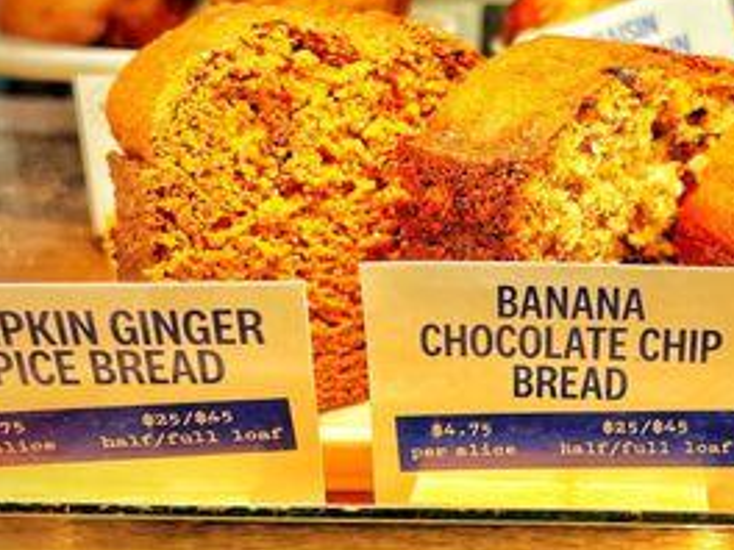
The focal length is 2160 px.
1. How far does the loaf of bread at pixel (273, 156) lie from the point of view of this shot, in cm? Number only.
42.3
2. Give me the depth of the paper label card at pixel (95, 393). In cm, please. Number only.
37.4
